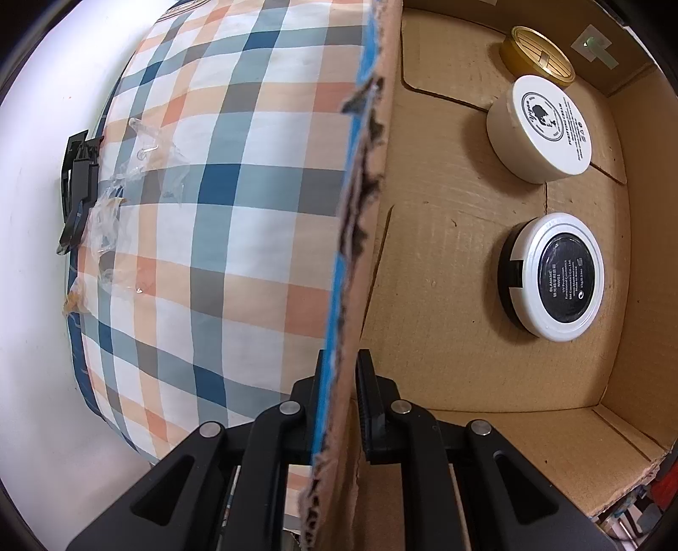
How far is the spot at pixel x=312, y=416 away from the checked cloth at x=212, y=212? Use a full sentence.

The segment joining the spot at pixel x=312, y=416 and the checked cloth at x=212, y=212 has a length of 151 millimetres.

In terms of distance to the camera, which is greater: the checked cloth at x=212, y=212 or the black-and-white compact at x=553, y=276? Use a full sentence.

Of the two, the checked cloth at x=212, y=212 and the black-and-white compact at x=553, y=276, the farther is the checked cloth.

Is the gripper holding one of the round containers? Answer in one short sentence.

No, the gripper isn't holding any of the round containers.

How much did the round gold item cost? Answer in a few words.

Can't tell from the photo.

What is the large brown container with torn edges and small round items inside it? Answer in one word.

Box

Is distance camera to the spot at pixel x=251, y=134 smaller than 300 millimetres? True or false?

true

